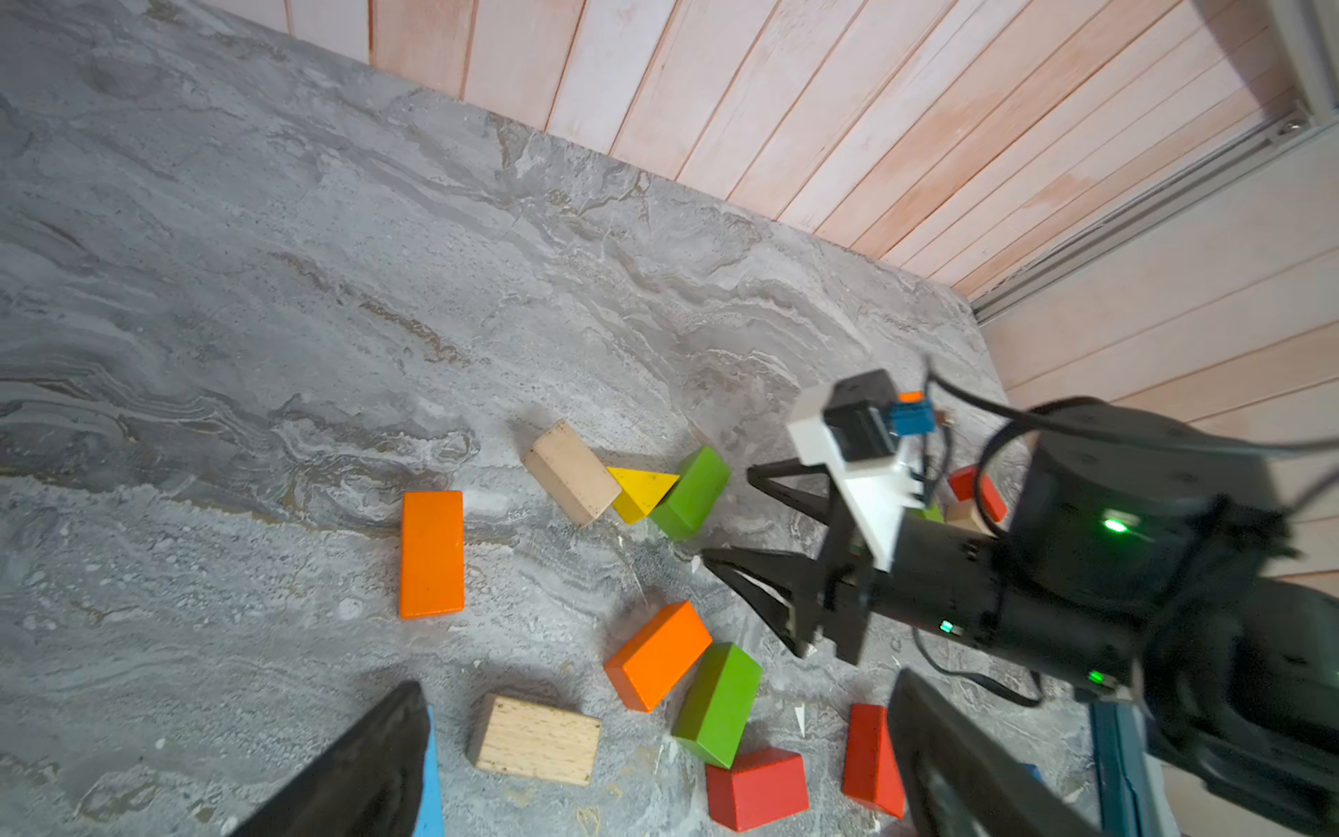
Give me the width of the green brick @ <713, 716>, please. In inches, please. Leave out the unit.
1.5

